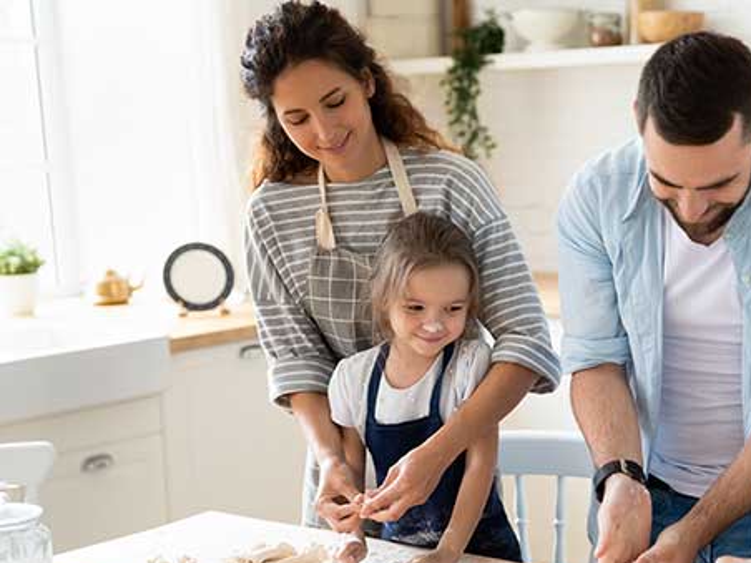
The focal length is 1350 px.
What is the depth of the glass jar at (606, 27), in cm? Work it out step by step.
Endpoints: (588, 30), (623, 30)
True size ~ 10.6 cm
Size in the image = 623 - 588 = 35 px
Distance = focal length * true size / size in the image = 1350 * 10.6 / 35 = 408.9 cm
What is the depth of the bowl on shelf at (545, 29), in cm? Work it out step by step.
Endpoints: (509, 23), (580, 23)
True size ~ 22.3 cm
Size in the image = 580 - 509 = 71 px
Distance = focal length * true size / size in the image = 1350 * 22.3 / 71 = 424.0 cm
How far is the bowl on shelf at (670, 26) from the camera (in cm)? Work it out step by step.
Endpoints: (636, 27), (704, 24)
True size ~ 20.2 cm
Size in the image = sqrt((704 - 636)**2 + (27 - 24)**2) = 68 px
Distance = focal length * true size / size in the image = 1350 * 20.2 / 68 = 401.0 cm
